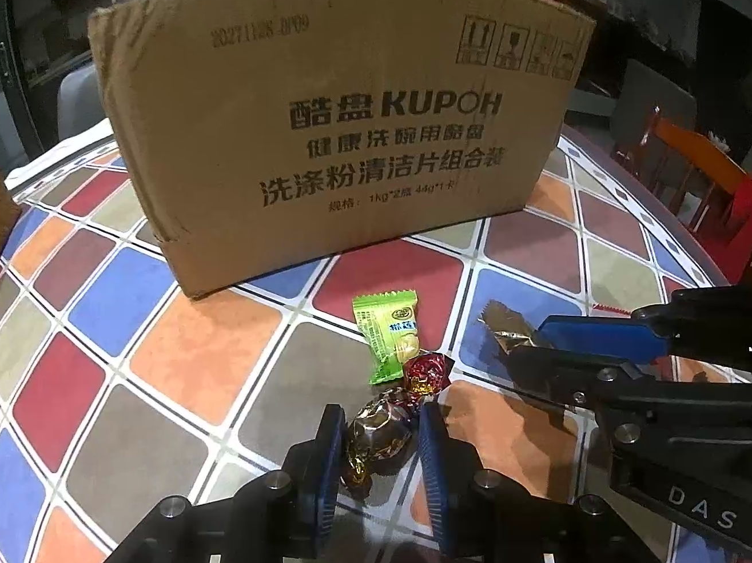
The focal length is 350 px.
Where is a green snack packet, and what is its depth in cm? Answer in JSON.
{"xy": [389, 340], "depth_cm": 14.9}
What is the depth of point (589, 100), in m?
1.961
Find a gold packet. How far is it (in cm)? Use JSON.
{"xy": [505, 322], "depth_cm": 14.0}
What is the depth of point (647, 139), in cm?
42.3
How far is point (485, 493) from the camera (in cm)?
7.4
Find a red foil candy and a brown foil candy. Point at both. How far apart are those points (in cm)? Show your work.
Red foil candy: pixel (426, 374), depth ≈ 12.3 cm
Brown foil candy: pixel (382, 439), depth ≈ 11.1 cm
Difference across the image ≈ 2.6 cm
Depth difference = 12.3 - 11.1 = 1.2 cm
Distance = √(difference across the image² + depth difference²) = √(2.6² + 1.2²) = 2.9 cm
